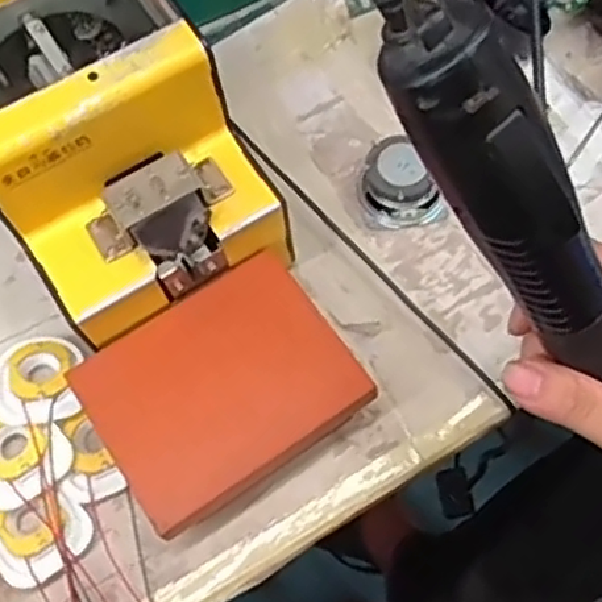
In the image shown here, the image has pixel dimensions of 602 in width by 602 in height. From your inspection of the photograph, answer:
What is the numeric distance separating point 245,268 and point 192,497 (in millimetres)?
127

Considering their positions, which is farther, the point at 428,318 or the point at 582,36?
the point at 582,36

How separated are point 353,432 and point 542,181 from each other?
248 millimetres

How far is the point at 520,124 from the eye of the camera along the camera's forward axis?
9.48 inches

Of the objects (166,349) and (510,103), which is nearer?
(510,103)

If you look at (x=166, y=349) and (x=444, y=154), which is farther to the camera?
(x=166, y=349)

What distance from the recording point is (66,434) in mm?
470

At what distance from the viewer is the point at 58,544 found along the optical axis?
1.436 ft

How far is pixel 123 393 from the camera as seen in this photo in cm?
44.0

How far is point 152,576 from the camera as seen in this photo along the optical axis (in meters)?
0.442

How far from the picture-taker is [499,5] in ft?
1.802

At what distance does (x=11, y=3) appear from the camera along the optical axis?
0.432m

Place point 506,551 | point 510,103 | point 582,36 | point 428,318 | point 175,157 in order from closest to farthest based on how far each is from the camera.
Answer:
point 510,103 → point 175,157 → point 428,318 → point 582,36 → point 506,551

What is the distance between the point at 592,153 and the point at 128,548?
370 millimetres

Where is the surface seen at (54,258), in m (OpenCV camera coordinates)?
(-0.123, -0.021, 0.437)

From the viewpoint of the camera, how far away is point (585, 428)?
316 millimetres

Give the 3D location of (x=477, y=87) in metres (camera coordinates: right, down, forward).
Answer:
(0.050, -0.060, 0.230)

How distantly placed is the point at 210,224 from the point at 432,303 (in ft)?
0.469

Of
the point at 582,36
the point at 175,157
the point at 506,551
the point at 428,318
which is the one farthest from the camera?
the point at 506,551

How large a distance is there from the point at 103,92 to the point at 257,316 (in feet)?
0.445

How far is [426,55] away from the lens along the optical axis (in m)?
0.232

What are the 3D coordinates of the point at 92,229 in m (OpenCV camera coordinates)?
(-0.106, -0.036, 0.441)

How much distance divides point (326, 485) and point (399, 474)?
0.041m
